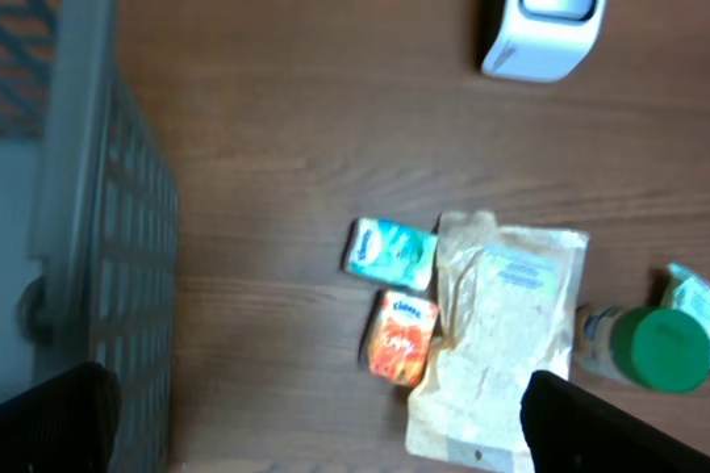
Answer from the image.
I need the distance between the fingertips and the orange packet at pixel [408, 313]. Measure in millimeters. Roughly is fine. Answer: The orange packet at pixel [408, 313] is located 299 mm from the end effector's fingertips.
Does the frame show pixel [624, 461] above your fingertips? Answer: No.
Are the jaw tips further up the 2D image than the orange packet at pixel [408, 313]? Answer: No.
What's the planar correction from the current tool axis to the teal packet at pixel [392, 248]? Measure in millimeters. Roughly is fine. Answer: The in-plane displacement from the gripper axis to the teal packet at pixel [392, 248] amounts to 68 mm right and 106 mm down.
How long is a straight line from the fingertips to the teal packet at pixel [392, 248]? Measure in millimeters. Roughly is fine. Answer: Distance from the fingertips to the teal packet at pixel [392, 248]: 298 mm.
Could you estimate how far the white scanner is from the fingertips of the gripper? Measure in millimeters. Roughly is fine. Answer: The white scanner lies roughly 416 mm from the fingertips.
